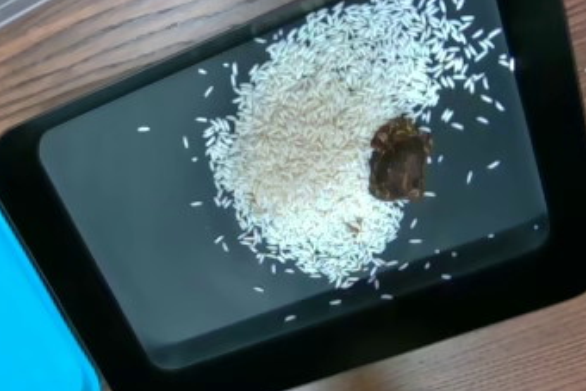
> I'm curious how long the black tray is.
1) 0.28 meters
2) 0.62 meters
1
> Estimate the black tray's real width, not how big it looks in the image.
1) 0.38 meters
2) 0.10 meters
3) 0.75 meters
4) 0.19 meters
4
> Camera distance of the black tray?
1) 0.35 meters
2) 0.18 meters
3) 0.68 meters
1
